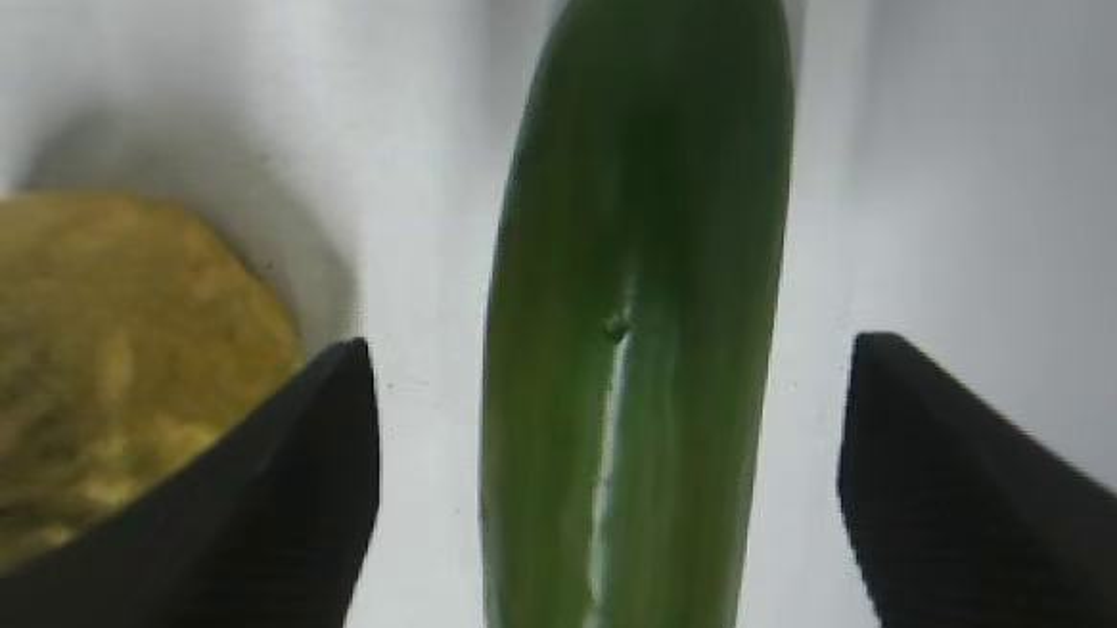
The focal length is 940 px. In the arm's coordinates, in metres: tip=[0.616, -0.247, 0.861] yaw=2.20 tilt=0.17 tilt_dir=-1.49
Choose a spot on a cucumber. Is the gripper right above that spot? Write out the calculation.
Cucumber: pixel (644, 280)
Spot straight below the gripper: (621, 349)
Gap right in the picture ≈ 0.003 m
Gap up in the picture ≈ 0.010 m
Picture right, in the arm's axes = (cos(yaw), sin(yaw)) = (cos(2.20), sin(2.20)) = (-0.589, 0.808)
Picture up, in the arm's axes = (-sin(yaw), cos(yaw)) = (-0.808, -0.589)
Move = gap right × picture right + gap up × picture up = 0.003 × (-0.589, 0.808) + 0.010 × (-0.808, -0.589) = (-0.010, -0.003) m
Goal = tip + move = (0.616, -0.247) + (-0.010, -0.003) = (0.606, -0.250) m
Distance to move = √((-0.010)² + (-0.003)²) = 0.010 m
Lined up (within 0.02 m)? 0.010 < 0.02, so yes
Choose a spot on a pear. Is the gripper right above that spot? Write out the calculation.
Pear: pixel (115, 339)
Spot straight below the gripper: (621, 349)
Gap right in the picture ≈ -0.076 m
Gap up in the picture ≈ -0.002 m
Picture right, in the arm's axes = (cos(yaw), sin(yaw)) = (cos(2.20), sin(2.20)) = (-0.589, 0.808)
Picture up, in the arm's axes = (-sin(yaw), cos(yaw)) = (-0.808, -0.589)
Move = gap right × picture right + gap up × picture up = -0.076 × (-0.589, 0.808) + (-0.002) × (-0.808, -0.589) = (0.046, -0.060) m
Goal = tip + move = (0.616, -0.247) + (0.046, -0.060) = (0.662, -0.307) m
Distance to move = √(0.046² + (-0.060)²) = 0.076 m
Lined up (within 0.02 m)? 0.076 ≥ 0.02, so no
